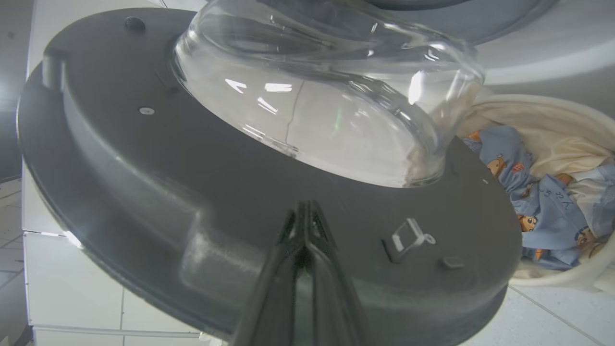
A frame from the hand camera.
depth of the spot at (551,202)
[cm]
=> 30
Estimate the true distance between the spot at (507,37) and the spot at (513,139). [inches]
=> 8
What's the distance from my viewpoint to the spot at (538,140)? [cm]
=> 33
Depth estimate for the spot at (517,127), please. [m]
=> 0.35
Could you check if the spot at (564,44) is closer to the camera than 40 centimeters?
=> yes
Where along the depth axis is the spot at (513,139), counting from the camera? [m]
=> 0.36
